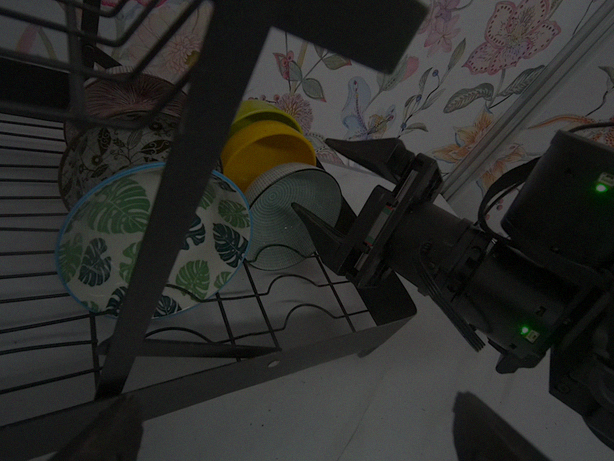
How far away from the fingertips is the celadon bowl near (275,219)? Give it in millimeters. approx. 257 millimetres
